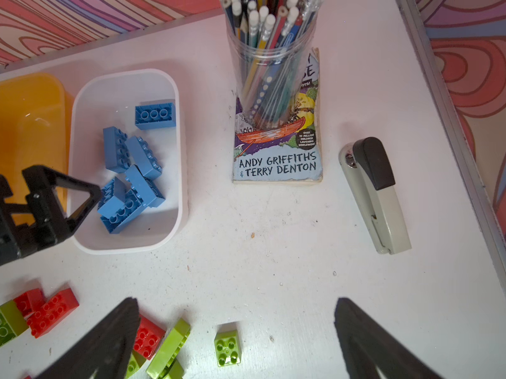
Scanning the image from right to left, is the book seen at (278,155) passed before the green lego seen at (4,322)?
Yes
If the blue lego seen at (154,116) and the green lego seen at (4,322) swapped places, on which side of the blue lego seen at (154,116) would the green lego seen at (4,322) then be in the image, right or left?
Right
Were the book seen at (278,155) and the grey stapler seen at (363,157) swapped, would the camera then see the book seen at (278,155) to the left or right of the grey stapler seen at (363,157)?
Right
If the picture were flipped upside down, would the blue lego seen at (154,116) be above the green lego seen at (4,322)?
No
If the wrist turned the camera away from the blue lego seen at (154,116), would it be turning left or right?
Right
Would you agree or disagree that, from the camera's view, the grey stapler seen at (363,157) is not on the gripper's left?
Agree
